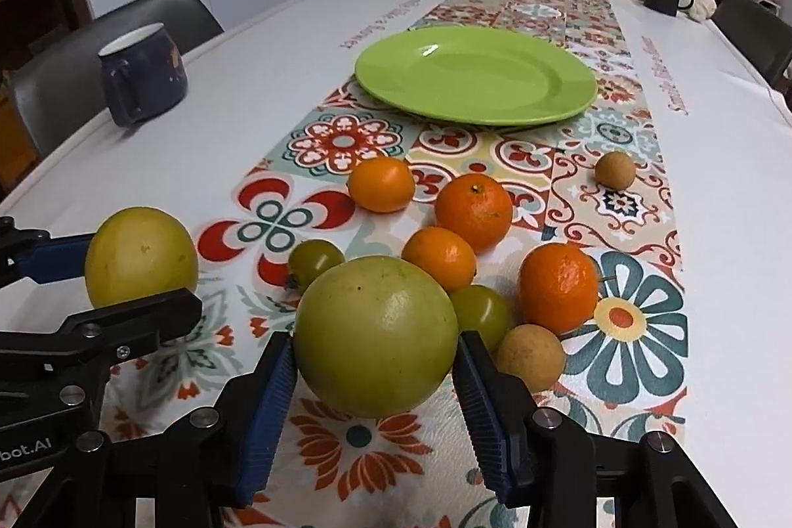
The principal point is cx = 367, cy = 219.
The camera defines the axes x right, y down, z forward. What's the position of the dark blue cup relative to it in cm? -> [-22.8, -15.3, 33.4]
